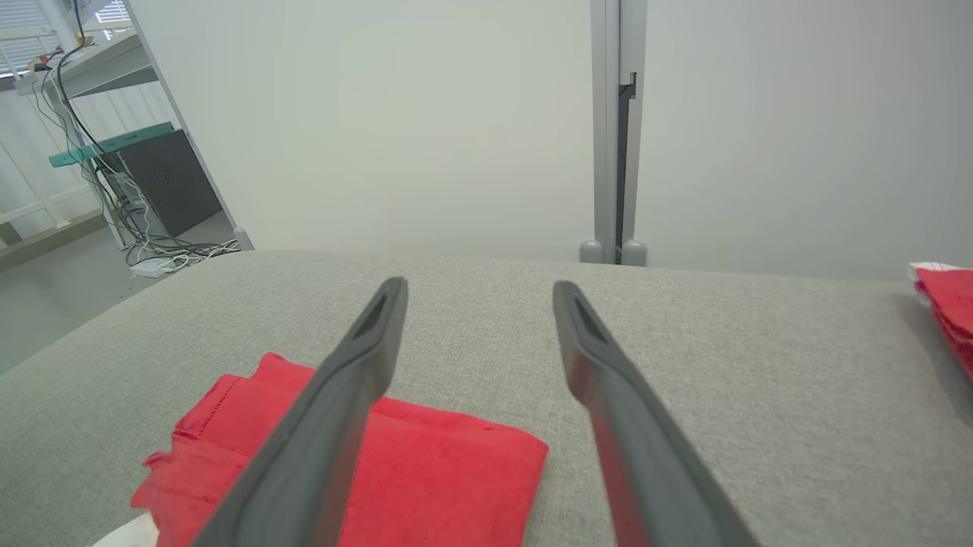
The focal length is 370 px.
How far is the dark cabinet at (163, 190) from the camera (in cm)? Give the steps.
Real size: about 46.0 cm
Edge pixels: (139, 141), (184, 231)
Size in the image = sqrt((184 - 139)^2 + (231 - 141)^2) = 101 px
Distance = focal length * real size / size in the image = 370 * 46.0 / 101 = 168.5 cm
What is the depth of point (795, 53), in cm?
43.1
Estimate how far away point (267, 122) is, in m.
0.808
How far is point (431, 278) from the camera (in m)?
0.389
